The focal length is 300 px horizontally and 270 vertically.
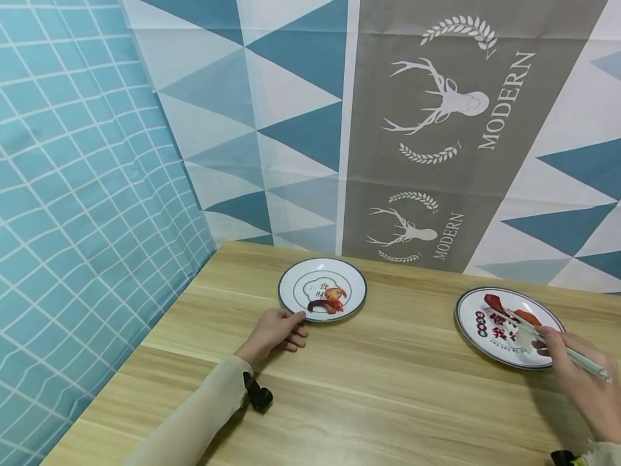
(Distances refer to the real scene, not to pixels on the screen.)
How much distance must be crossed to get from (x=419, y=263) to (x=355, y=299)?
206 mm

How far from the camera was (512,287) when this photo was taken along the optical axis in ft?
2.18

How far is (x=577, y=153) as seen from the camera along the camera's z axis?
0.46m

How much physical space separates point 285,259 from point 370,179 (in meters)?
0.32

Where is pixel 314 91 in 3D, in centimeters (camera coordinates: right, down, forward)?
(0.6, -26.5, 50.7)

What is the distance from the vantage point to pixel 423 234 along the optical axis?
0.66 meters

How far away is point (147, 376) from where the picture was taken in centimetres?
54.3

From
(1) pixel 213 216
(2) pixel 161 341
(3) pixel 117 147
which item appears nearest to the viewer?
(3) pixel 117 147

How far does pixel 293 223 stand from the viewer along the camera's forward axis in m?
0.75

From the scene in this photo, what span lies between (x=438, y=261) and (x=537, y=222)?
0.22m

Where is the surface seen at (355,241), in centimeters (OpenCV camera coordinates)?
(11.1, 2.3, 73.8)

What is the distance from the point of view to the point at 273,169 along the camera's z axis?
64.4 centimetres

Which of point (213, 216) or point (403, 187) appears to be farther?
point (213, 216)

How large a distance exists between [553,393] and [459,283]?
0.27 meters

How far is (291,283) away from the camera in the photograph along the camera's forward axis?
701 mm

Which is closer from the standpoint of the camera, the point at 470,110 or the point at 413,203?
the point at 470,110

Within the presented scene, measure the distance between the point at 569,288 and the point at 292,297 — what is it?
24.50 inches

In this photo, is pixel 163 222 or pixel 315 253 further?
pixel 315 253

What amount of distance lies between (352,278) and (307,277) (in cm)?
10.6

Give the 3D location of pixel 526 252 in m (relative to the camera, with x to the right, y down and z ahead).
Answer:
(0.456, 0.047, 0.619)

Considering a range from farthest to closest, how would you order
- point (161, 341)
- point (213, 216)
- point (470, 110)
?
point (213, 216) → point (161, 341) → point (470, 110)

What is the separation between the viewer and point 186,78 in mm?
541

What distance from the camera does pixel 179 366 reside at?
0.55 metres
